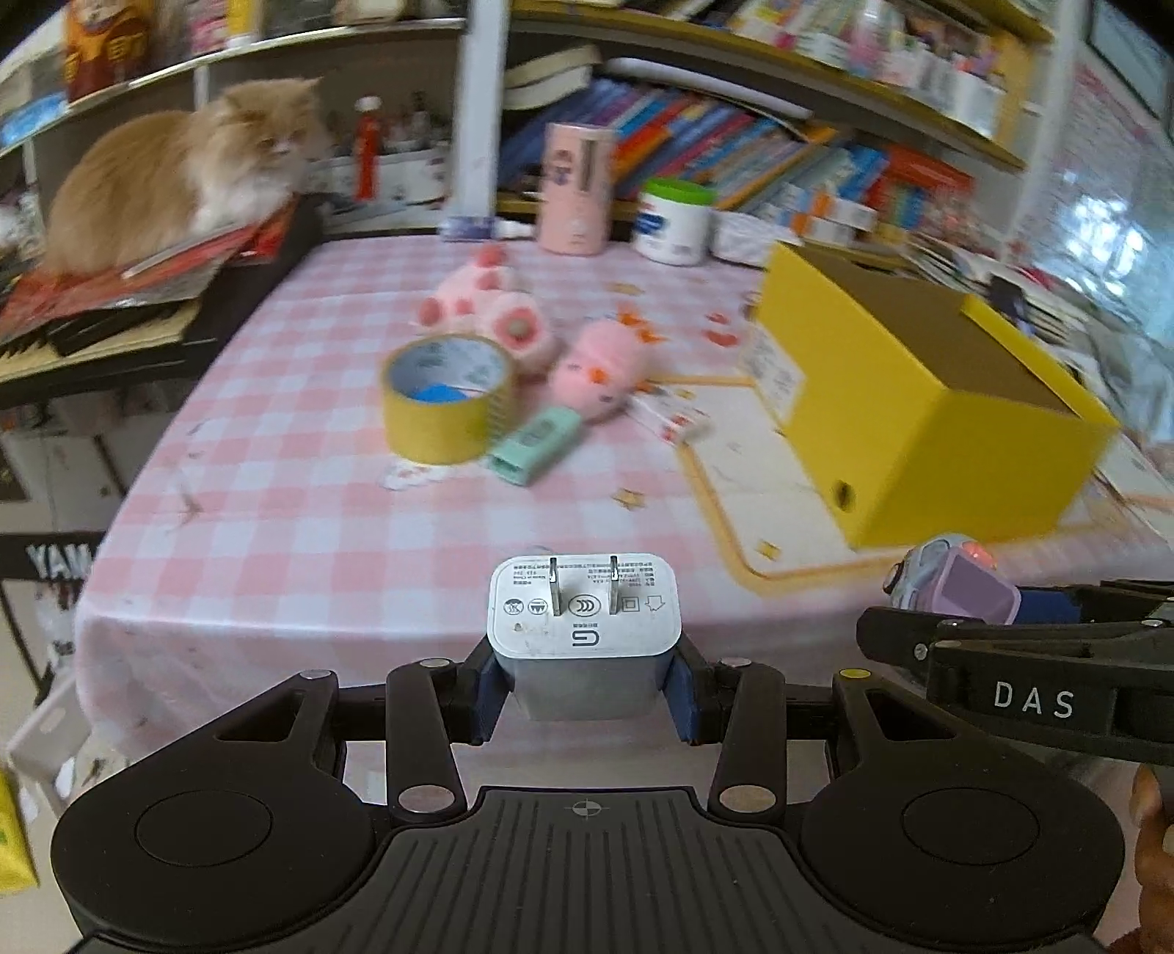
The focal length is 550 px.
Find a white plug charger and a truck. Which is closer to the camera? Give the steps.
White plug charger: at (585, 624), depth ≈ 11.5 cm
Truck: at (954, 584), depth ≈ 15.0 cm
Comparison: 11.5 < 15.0
Closer: white plug charger
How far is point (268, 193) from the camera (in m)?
0.48
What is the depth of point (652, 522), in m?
0.31
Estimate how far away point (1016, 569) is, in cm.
31.8
